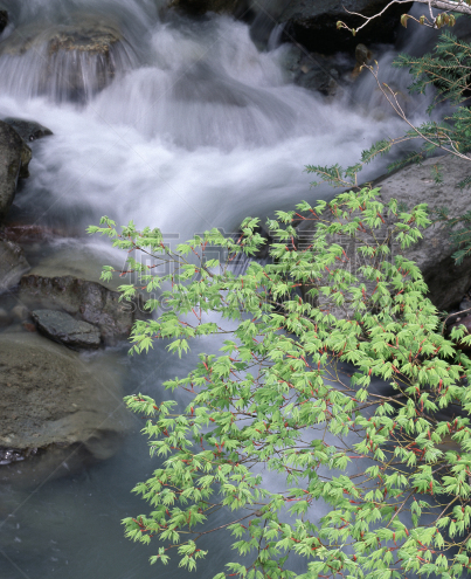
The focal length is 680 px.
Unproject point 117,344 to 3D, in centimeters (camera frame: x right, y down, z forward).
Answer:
(-116, 54, 676)

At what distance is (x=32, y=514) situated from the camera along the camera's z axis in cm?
535

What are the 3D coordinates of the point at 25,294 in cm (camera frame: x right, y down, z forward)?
(-213, 4, 699)

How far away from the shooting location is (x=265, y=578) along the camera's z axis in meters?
4.04

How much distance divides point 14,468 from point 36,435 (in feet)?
0.98

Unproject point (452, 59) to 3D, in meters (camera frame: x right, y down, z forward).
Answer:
(2.10, -2.22, 6.47)

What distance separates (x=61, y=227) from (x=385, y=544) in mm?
5238

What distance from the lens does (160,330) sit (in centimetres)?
442

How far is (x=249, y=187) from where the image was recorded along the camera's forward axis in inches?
337

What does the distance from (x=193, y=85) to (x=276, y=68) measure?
4.42 ft

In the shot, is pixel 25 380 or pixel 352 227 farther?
pixel 25 380

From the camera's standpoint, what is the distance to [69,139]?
8837mm

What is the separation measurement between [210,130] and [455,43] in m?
3.95

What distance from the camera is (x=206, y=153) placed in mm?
9048

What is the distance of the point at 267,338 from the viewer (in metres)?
4.27

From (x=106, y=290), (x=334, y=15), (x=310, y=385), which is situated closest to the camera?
(x=310, y=385)

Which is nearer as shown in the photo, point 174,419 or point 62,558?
point 174,419

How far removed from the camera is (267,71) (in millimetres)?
9995

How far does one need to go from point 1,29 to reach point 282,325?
7.32 meters

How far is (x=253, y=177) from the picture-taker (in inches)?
345

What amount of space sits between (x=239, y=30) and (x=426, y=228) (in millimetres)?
5334

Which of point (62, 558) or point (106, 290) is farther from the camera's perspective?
point (106, 290)

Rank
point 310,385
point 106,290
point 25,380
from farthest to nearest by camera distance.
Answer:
point 106,290, point 25,380, point 310,385
